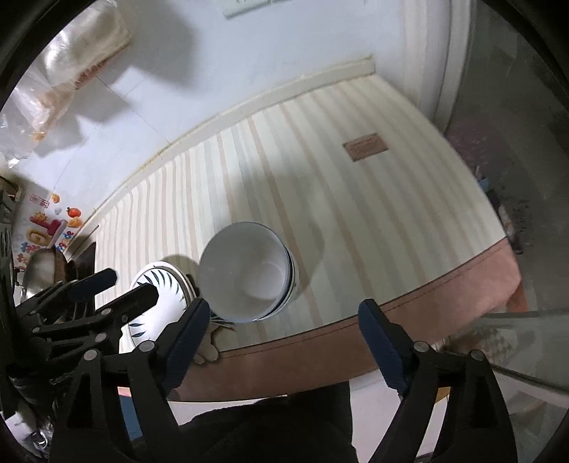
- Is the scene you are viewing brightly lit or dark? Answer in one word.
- Bright
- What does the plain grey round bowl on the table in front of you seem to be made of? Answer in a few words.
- Shiny metal, likely stainless steel
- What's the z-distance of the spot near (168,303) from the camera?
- Looks like 383 mm.
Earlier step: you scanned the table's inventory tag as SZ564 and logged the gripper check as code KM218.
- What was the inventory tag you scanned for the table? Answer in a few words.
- The tag was SZ564
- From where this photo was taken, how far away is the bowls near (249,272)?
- Close to 326 mm.
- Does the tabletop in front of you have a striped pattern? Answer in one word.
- Yes
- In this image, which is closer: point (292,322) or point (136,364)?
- Point (136,364) is nearer the lens.
